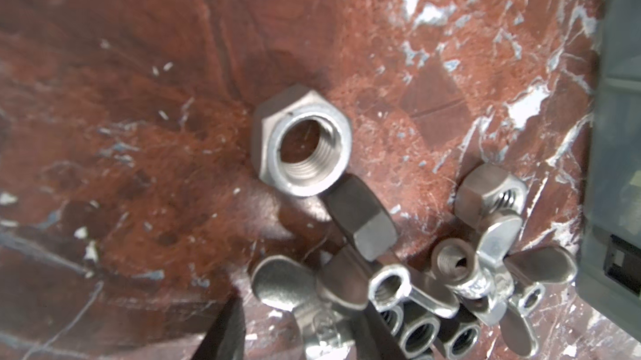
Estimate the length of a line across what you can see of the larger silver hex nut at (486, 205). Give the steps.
Physical span ~ 2.3 cm
Opposite edges: (473, 227), (507, 171)
Span in pixels = sqrt((507 - 473)**2 + (227 - 171)**2) = 66 px
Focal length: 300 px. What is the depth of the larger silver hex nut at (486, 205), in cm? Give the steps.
Depth = focal length * physical span / span in pixels = 300 * 2.3 / 66 = 10.5 cm
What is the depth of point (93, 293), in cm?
7.7
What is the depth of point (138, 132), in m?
0.069
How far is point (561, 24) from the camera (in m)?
0.109
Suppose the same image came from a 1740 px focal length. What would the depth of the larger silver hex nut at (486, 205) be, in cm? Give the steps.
Depth = focal length * physical span / span in pixels = 1740 * 2.3 / 66 = 60.6 cm
